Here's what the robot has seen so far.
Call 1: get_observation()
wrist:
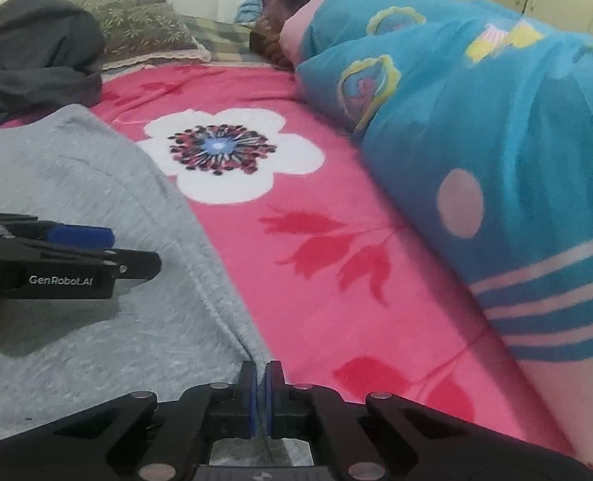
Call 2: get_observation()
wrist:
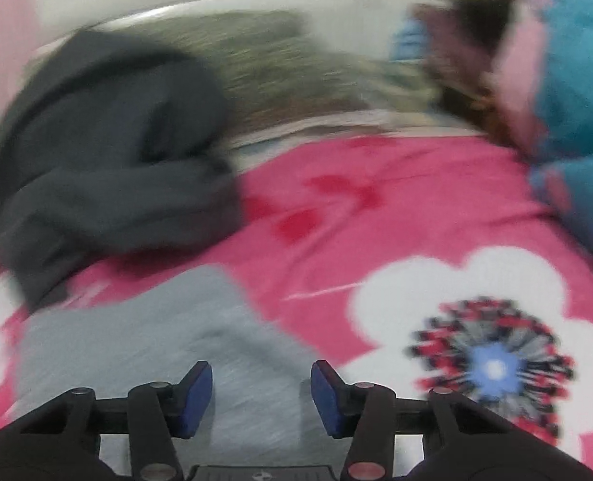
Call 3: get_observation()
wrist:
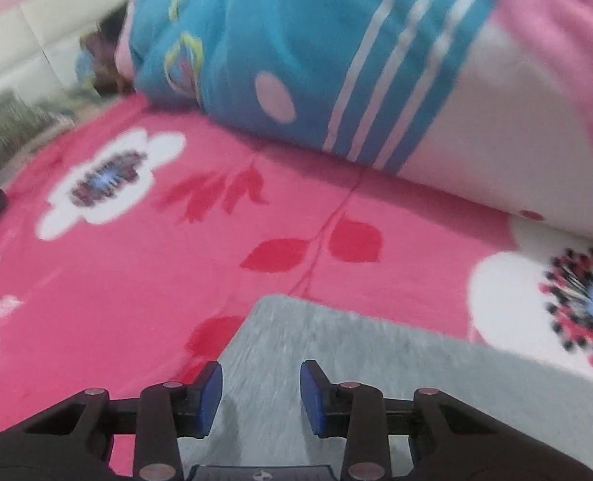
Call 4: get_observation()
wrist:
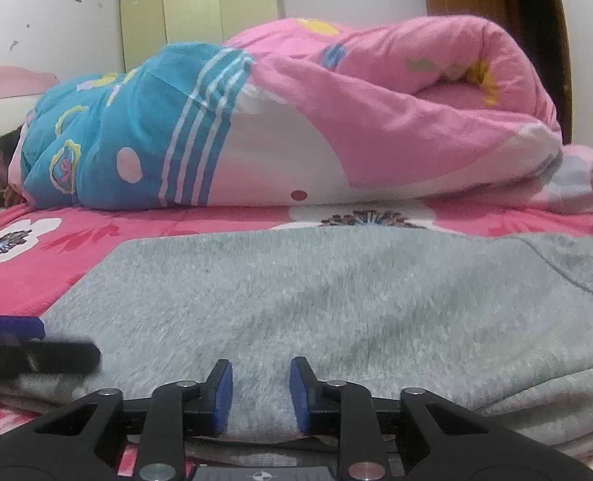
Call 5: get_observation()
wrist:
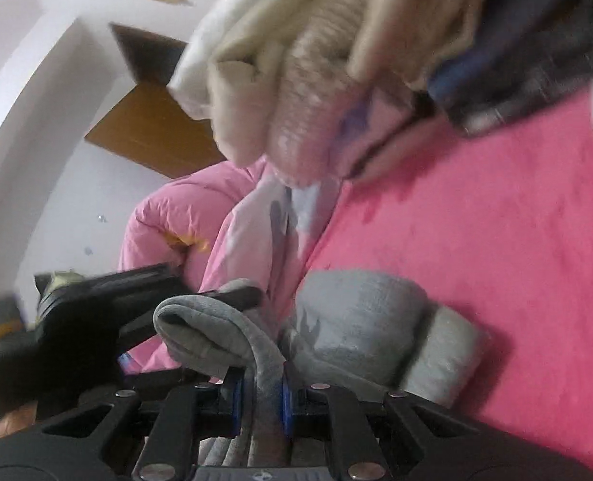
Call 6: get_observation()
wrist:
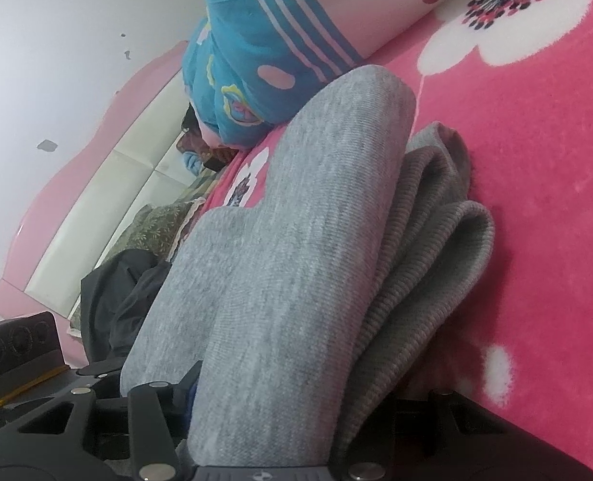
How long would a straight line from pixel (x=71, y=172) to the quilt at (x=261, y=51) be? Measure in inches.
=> 44.6 inches
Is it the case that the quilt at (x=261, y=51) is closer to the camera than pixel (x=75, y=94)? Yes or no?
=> Yes
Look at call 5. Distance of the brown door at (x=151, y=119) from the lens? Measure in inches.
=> 100.2 inches
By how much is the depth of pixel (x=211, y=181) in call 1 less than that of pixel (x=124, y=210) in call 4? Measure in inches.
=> 7.6 inches
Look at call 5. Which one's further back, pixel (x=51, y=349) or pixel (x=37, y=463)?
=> Pixel (x=51, y=349)
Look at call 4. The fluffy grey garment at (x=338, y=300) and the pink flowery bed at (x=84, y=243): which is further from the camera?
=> The pink flowery bed
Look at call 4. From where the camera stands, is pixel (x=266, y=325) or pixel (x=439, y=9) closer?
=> Pixel (x=266, y=325)
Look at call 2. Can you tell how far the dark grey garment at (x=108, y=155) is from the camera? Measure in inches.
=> 12.6 inches
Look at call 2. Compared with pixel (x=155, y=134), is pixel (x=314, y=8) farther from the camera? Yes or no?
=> Yes
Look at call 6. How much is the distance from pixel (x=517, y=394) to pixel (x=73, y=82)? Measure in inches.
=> 73.6 inches
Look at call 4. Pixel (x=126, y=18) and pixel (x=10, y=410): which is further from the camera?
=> Pixel (x=126, y=18)
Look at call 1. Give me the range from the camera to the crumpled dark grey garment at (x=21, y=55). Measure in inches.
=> 16.5 inches
